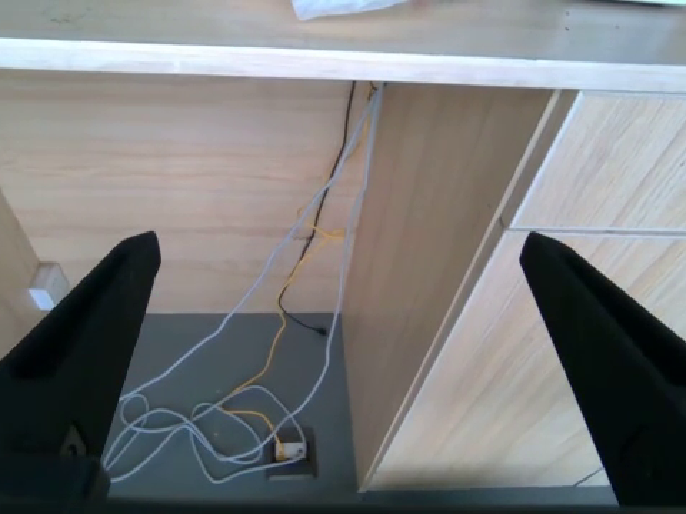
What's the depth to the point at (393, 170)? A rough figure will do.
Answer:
77 cm
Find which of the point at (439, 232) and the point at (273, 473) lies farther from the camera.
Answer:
the point at (273, 473)
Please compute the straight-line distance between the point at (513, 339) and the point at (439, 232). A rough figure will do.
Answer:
15 cm
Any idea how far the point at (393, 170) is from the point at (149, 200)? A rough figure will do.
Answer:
54 cm
